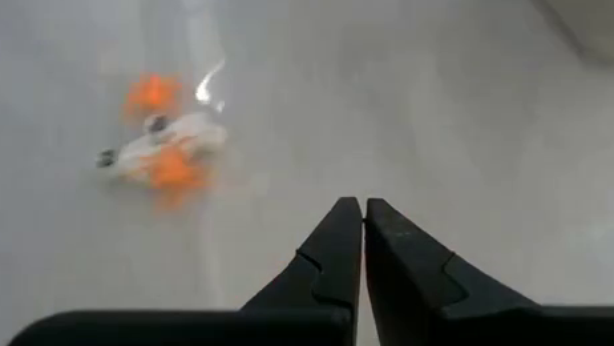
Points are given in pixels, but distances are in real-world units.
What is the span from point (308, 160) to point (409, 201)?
0.155 feet

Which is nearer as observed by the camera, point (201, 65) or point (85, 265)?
point (85, 265)

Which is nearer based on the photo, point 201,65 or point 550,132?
point 550,132

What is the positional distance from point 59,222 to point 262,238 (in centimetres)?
8.7

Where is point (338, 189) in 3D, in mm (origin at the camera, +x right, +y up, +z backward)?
(14, -7, -186)

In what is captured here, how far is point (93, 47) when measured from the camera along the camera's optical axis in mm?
231

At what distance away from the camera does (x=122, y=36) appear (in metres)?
0.233

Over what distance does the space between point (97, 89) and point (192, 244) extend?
0.323 ft

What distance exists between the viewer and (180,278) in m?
0.175

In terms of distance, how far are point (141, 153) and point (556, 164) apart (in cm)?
18.0

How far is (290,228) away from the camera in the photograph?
180mm

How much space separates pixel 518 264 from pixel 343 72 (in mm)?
116

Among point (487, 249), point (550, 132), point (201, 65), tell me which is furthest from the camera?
point (201, 65)

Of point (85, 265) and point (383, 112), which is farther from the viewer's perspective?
point (383, 112)

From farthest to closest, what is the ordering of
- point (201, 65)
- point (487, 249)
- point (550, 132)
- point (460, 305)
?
point (201, 65), point (550, 132), point (487, 249), point (460, 305)

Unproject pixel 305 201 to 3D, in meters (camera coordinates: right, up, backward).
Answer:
(-0.001, -0.012, -0.185)

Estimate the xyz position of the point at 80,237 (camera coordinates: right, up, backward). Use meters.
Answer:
(-0.094, -0.027, -0.185)

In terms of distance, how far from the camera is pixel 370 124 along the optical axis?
0.199 metres

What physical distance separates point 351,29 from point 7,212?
18.1cm

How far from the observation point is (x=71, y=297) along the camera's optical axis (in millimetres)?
175

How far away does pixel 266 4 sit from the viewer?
236 millimetres

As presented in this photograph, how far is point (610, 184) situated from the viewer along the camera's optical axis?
0.583 feet

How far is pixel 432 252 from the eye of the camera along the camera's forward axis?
0.252ft
